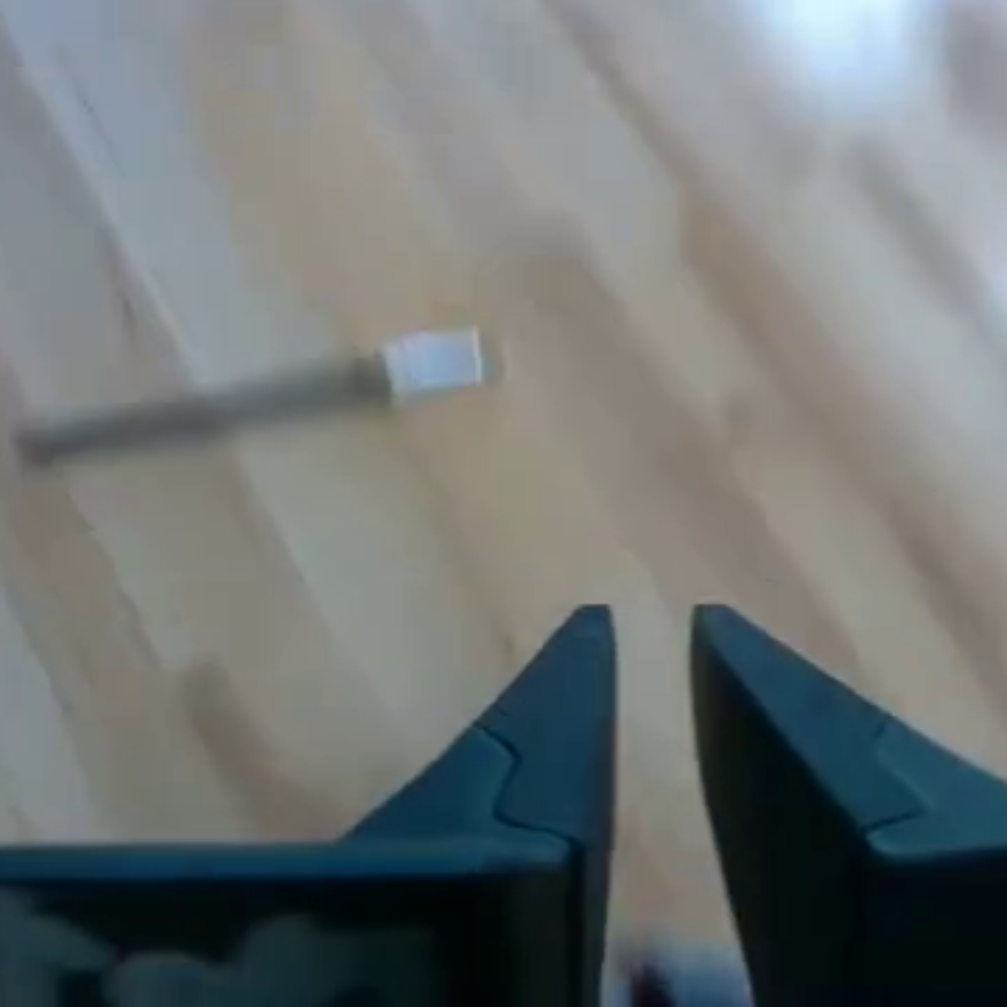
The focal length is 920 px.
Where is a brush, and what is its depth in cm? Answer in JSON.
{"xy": [423, 365], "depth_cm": 28.7}
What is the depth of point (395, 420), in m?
0.280
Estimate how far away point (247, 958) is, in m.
0.034
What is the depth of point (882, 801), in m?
0.063
